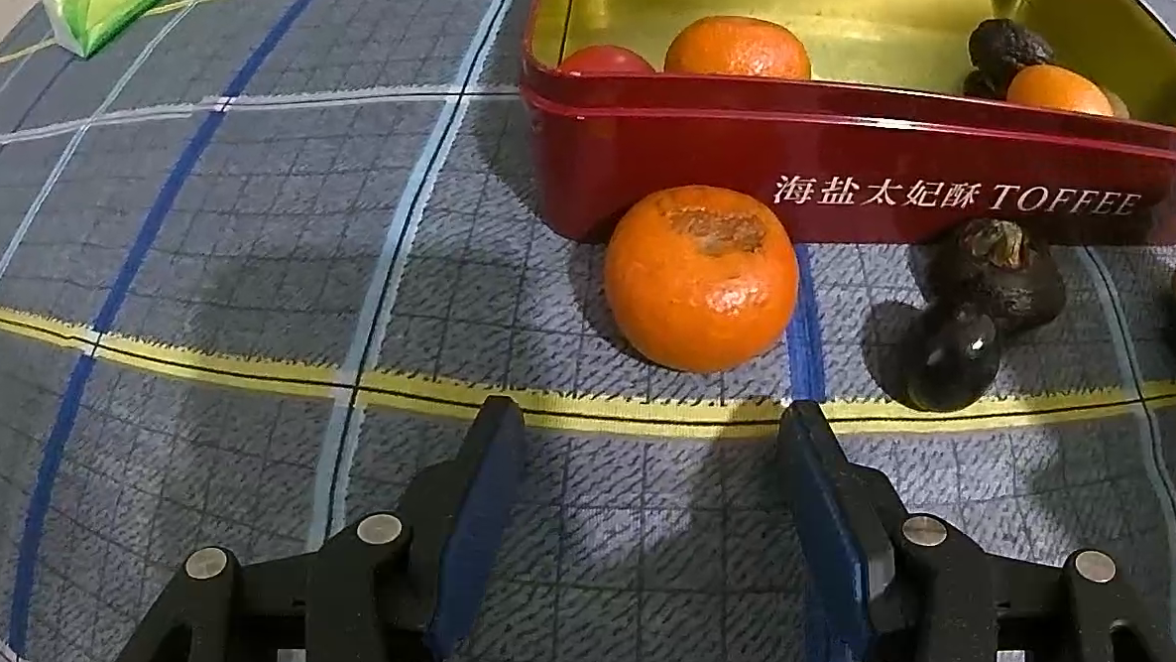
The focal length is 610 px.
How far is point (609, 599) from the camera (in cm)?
10.4
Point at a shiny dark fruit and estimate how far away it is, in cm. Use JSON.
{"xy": [951, 349], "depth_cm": 11.9}
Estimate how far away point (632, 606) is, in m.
0.104
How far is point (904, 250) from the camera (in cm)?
15.9
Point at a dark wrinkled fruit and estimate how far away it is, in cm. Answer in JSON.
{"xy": [990, 264], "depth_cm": 13.3}
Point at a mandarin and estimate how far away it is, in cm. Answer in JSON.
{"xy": [703, 273], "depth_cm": 11.8}
